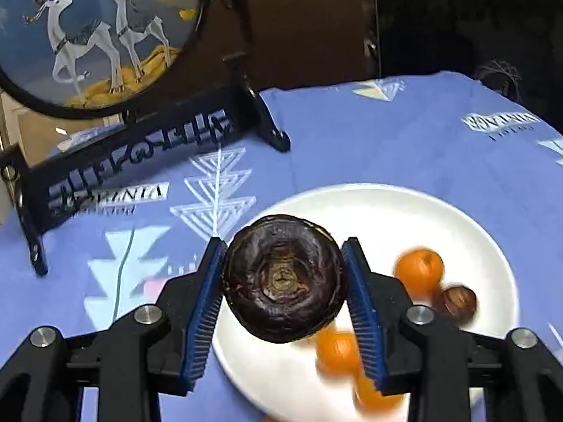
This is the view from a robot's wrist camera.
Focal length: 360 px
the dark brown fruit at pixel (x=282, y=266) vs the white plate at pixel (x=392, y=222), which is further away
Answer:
The white plate.
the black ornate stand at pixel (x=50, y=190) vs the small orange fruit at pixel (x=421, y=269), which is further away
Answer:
The black ornate stand.
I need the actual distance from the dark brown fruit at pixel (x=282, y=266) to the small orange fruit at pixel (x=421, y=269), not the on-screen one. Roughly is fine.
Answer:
0.20 m.
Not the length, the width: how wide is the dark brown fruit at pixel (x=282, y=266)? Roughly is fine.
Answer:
0.04 m.
